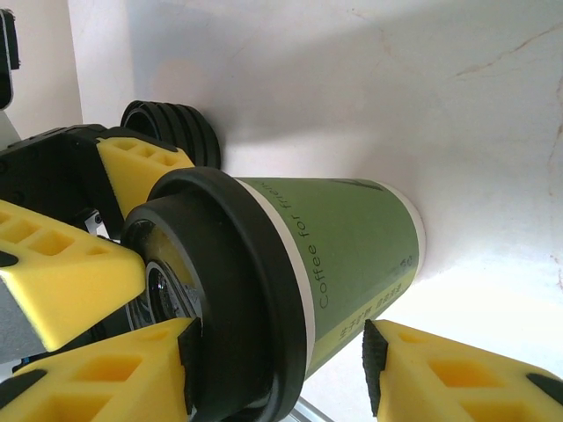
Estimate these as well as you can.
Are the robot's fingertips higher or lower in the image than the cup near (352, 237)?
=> The robot's fingertips are lower in the image.
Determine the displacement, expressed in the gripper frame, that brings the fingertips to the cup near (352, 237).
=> 23 mm right, 12 mm up and 32 mm forward from the fingertips.
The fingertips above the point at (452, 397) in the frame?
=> Yes.
